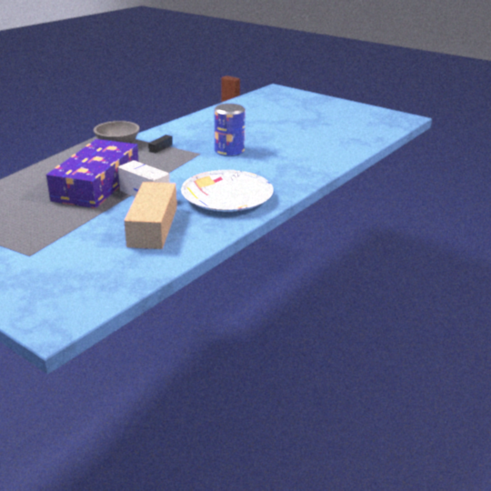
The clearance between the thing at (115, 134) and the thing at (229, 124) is 187 mm.
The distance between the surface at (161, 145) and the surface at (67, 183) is 338 mm.
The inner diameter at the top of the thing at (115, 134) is 100 mm.
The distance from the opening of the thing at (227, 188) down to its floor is 19 mm.
